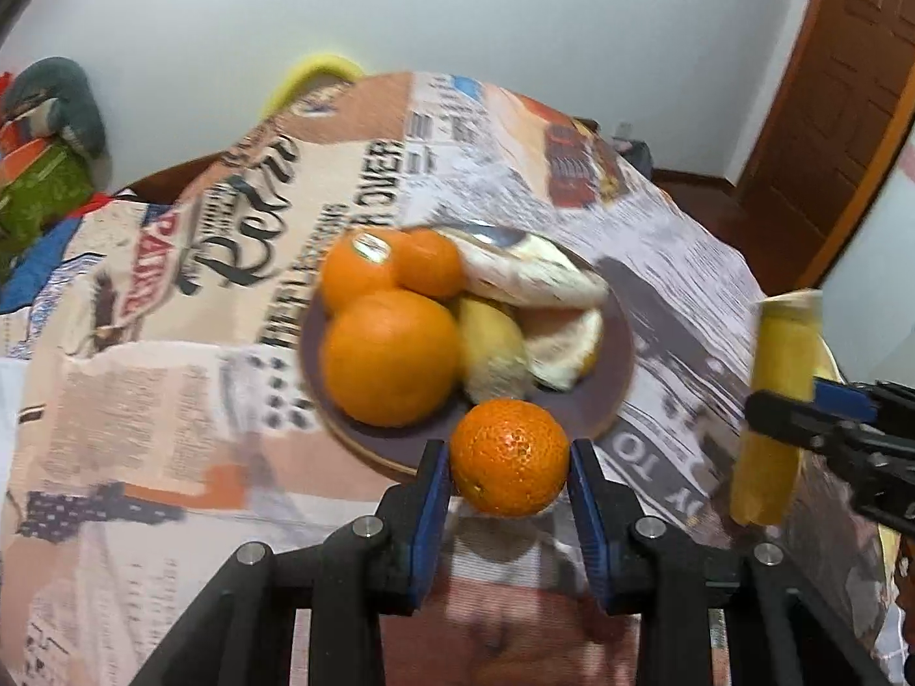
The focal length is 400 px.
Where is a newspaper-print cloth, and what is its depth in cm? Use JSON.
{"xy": [186, 335], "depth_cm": 18.5}
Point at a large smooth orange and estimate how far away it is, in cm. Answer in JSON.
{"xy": [391, 357], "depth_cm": 15.2}
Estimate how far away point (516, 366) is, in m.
0.18
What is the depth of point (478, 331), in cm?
19.1
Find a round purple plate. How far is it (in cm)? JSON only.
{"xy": [602, 400], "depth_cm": 20.3}
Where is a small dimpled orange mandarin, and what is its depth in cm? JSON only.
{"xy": [511, 465], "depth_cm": 10.4}
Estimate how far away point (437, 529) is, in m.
0.09
